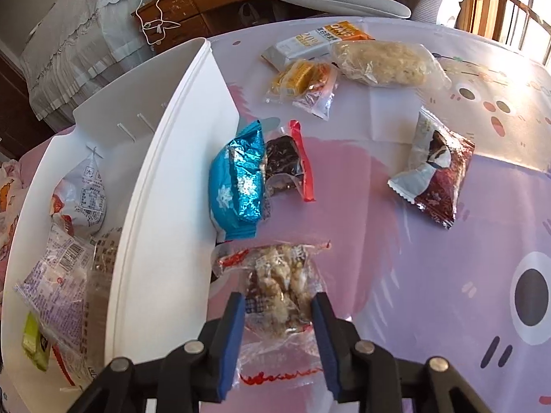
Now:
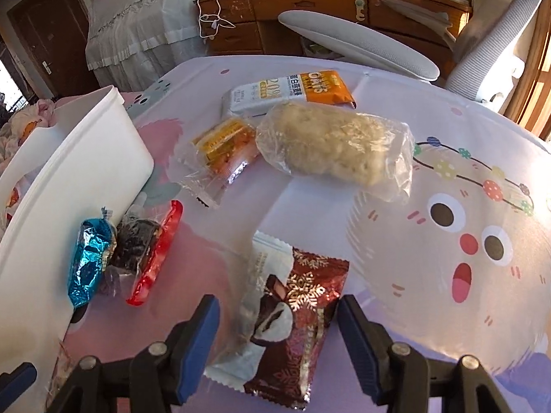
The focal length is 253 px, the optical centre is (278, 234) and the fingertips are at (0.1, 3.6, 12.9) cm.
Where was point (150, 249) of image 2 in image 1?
[300, 155]
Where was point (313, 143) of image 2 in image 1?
[384, 60]
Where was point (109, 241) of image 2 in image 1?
[262, 154]
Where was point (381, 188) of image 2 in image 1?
[432, 81]
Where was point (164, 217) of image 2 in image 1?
[291, 134]
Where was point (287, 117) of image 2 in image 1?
[353, 49]
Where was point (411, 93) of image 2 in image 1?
[402, 28]
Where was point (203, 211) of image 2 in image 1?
[319, 124]
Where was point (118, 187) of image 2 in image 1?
[224, 126]
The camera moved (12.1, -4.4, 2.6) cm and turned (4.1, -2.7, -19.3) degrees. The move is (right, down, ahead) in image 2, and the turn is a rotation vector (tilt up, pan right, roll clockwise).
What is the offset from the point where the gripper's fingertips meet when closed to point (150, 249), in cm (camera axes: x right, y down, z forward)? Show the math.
Same point in image 1: (300, 155)
Lens distortion: too large to triangulate
Estimated depth: about 14.8 cm
Right of the camera: about -8.3 cm
Down from the camera: about 0.9 cm
From the fingertips = (right, down, depth) - fingertips = (-8.3, 0.9, 14.8) - (0.1, 3.6, 12.9) = (-8.4, -2.7, 1.9) cm
Between the fingers? no
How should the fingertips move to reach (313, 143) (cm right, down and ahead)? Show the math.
Same point in image 1: (384, 60)
Lens distortion: too large to triangulate
Estimated depth: about 14.5 cm
Right of the camera: about 2.1 cm
Down from the camera: about -5.5 cm
From the fingertips = (right, down, depth) - fingertips = (2.1, -5.5, 14.5) - (0.1, 3.6, 12.9) = (2.0, -9.1, 1.6) cm
Between the fingers? no
